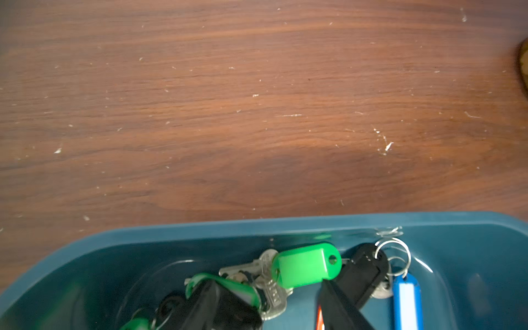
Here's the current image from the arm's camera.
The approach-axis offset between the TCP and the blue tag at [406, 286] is 21 mm.
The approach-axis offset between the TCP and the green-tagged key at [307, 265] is 23 mm.
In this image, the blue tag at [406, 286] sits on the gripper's right.
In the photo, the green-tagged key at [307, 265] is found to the right of the gripper.
